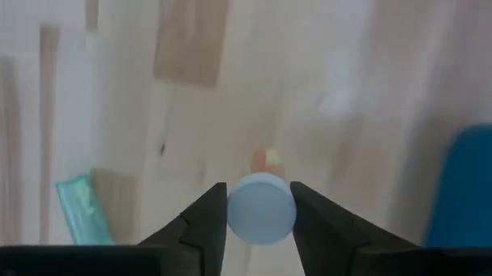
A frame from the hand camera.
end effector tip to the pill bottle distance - 0.6 inches
